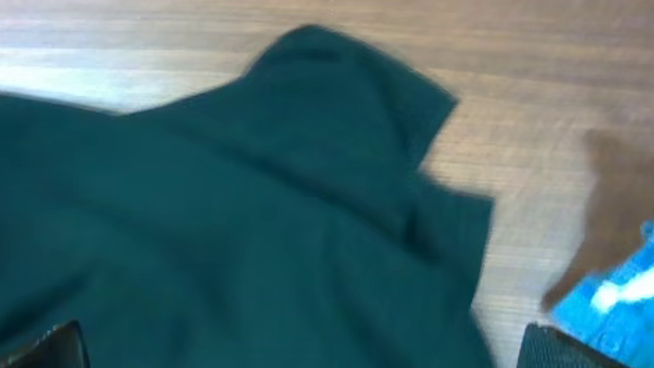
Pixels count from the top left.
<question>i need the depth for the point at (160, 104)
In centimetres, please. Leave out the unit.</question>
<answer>27.2</answer>
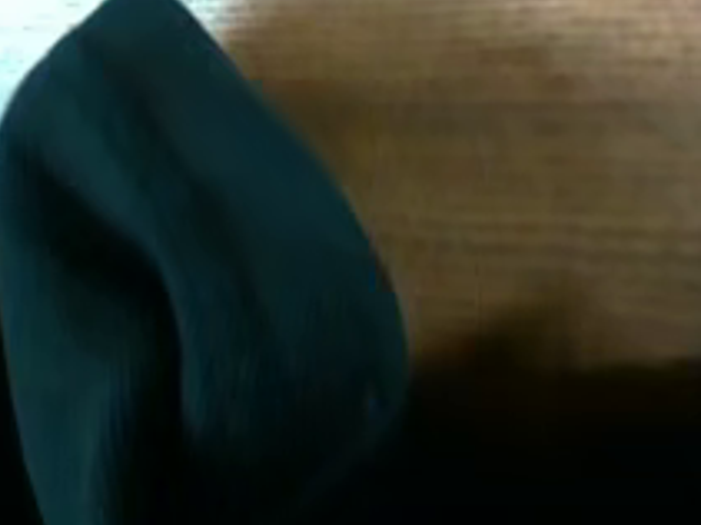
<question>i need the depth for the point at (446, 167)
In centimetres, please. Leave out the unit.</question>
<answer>18.0</answer>
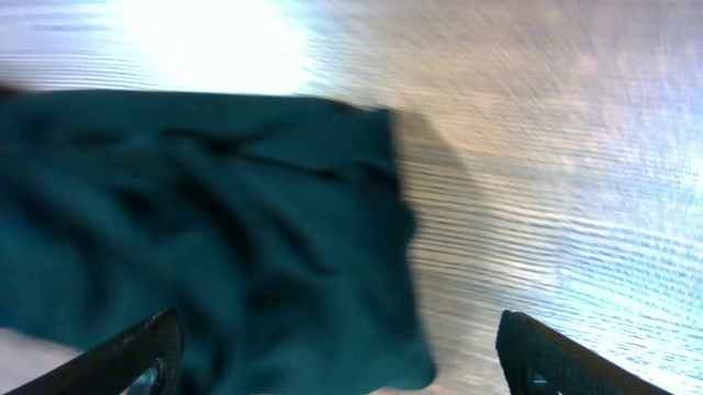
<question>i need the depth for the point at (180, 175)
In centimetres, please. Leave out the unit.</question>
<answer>18.8</answer>
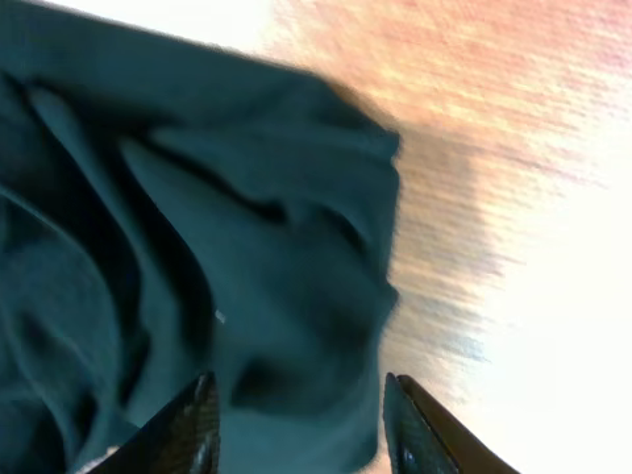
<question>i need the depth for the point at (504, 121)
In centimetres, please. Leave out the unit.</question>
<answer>12.3</answer>
